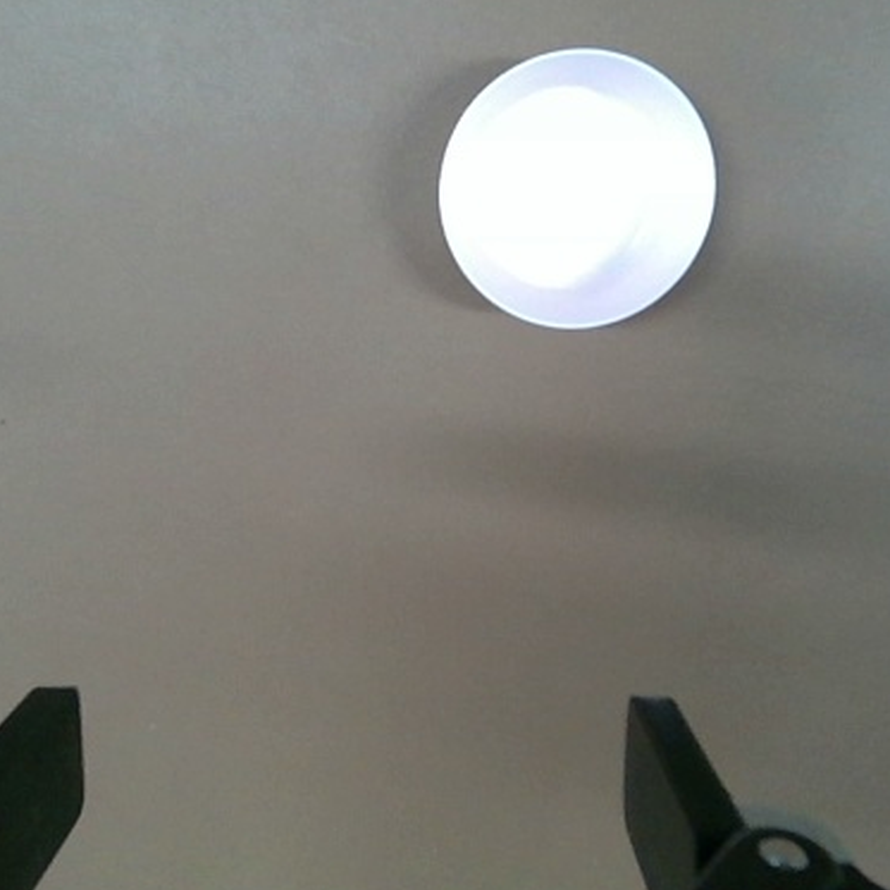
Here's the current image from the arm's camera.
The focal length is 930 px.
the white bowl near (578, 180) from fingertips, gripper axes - Right by 88 mm; up by 141 mm; forward by 285 mm.
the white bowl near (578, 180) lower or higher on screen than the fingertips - Higher.
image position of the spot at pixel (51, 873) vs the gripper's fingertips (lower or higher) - Lower.
